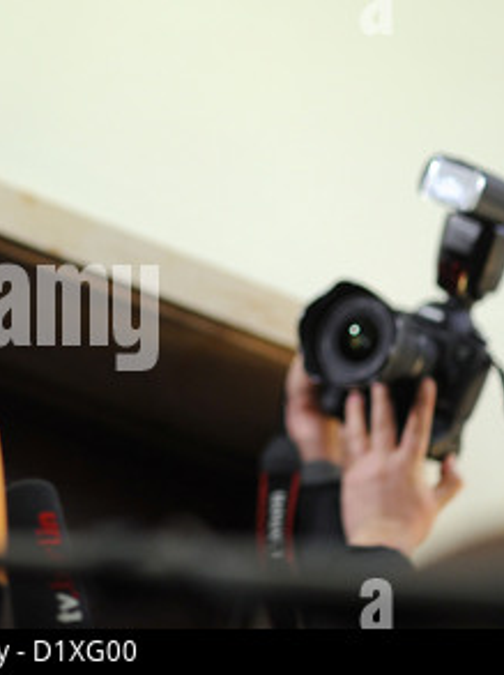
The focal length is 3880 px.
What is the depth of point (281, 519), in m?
3.572
